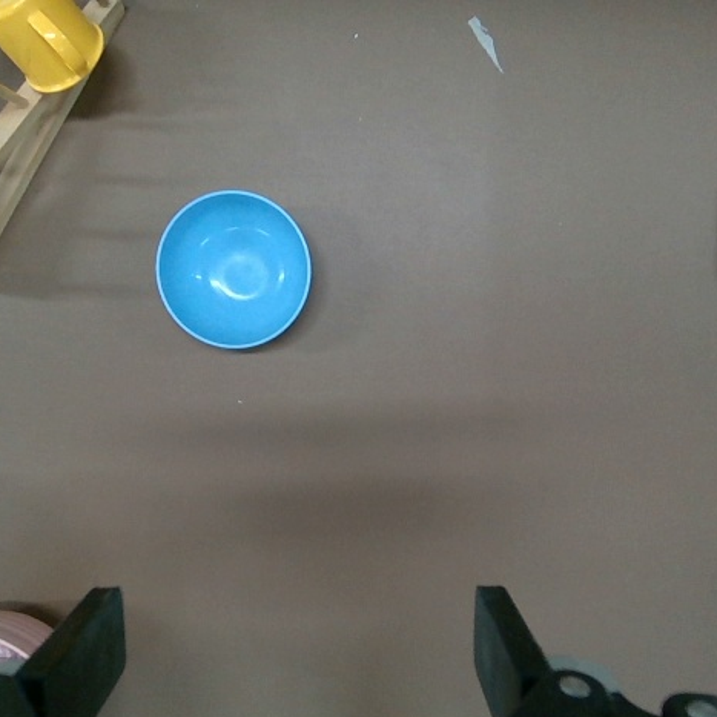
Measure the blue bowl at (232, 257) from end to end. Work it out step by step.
Physical size ≈ 13.5 cm
Edges: (234, 191), (234, 347)
Size in the image = 347 − 191 = 156 px
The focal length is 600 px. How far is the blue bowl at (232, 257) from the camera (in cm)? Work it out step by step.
Depth = focal length × physical size ÷ size in the image = 600 × 13.5 ÷ 156 = 51.9 cm
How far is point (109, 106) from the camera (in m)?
0.542
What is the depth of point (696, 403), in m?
0.564
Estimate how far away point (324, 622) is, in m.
0.605
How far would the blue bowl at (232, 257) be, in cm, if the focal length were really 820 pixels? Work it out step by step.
Depth = focal length × physical size ÷ size in the image = 820 × 13.5 ÷ 156 = 71.0 cm
